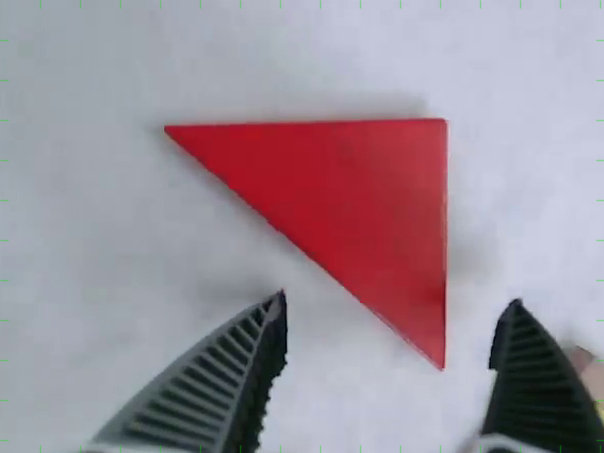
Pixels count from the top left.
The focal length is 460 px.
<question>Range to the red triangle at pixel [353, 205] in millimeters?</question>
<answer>128 mm</answer>
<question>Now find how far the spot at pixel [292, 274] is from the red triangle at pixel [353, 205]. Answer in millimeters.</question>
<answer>26 mm</answer>
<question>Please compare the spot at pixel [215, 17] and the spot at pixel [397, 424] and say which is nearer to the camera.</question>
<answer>the spot at pixel [215, 17]</answer>
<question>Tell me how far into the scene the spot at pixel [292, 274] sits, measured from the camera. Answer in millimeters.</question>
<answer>130 mm</answer>
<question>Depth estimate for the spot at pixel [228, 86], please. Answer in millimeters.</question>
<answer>118 mm</answer>
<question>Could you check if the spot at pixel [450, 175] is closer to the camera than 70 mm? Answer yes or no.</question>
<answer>no</answer>
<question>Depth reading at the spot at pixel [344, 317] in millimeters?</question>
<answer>135 mm</answer>
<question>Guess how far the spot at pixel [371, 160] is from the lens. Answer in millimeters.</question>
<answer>126 mm</answer>
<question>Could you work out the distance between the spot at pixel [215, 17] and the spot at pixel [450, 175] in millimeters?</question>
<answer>78 mm</answer>
